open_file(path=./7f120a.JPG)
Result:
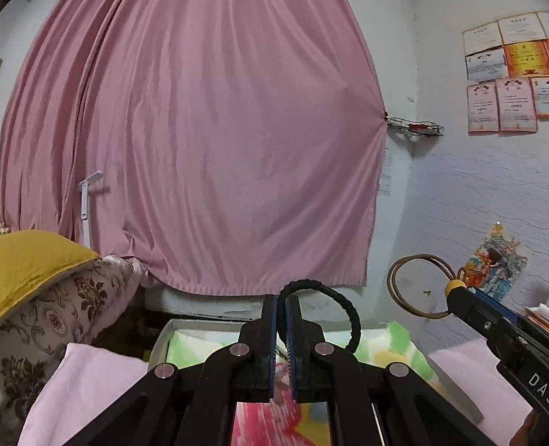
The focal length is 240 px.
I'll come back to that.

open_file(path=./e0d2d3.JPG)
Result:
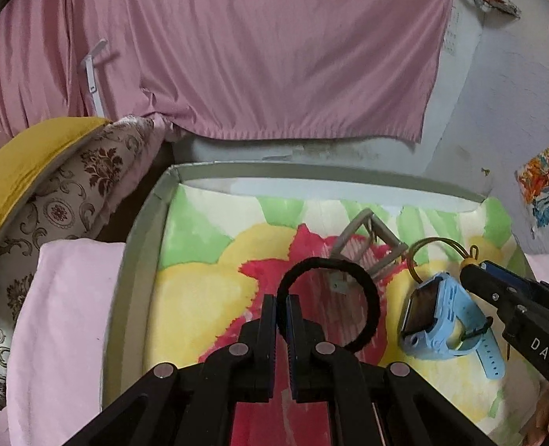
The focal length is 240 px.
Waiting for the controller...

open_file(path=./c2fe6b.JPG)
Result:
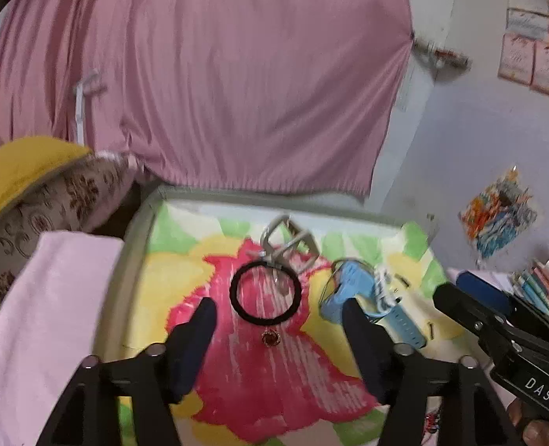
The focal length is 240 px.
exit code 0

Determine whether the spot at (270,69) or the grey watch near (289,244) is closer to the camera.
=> the grey watch near (289,244)
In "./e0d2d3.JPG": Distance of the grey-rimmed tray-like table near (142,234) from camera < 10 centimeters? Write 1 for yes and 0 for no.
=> 0
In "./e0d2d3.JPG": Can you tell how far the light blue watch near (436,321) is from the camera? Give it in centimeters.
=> approximately 10.0 centimeters
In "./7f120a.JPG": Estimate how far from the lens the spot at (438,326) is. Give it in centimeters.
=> approximately 88.2 centimeters
